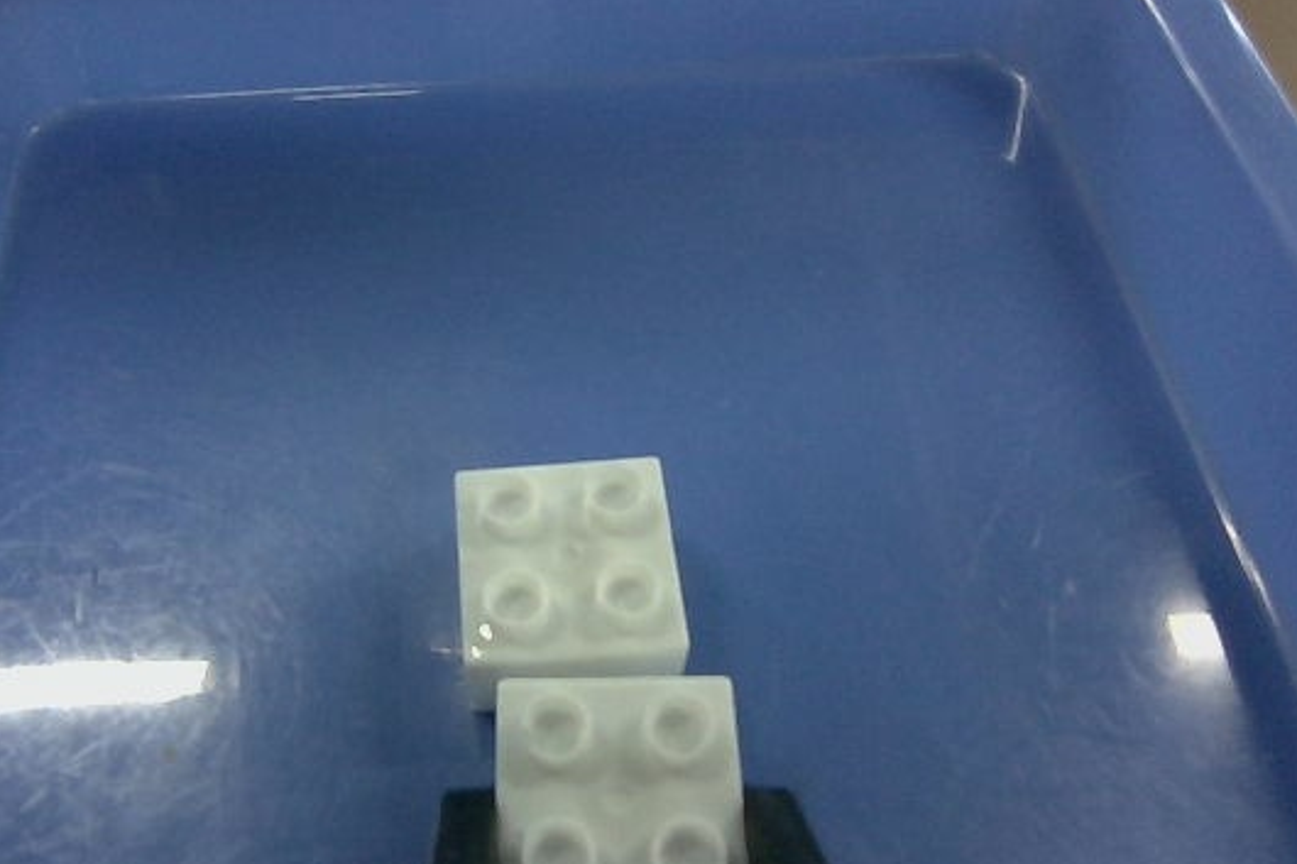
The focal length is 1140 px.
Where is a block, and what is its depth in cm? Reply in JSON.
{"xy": [617, 769], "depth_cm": 14.7}
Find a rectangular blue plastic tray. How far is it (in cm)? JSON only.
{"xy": [879, 204], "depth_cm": 23.2}
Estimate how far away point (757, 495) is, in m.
0.196
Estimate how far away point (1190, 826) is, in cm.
16.5
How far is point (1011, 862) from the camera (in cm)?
16.3
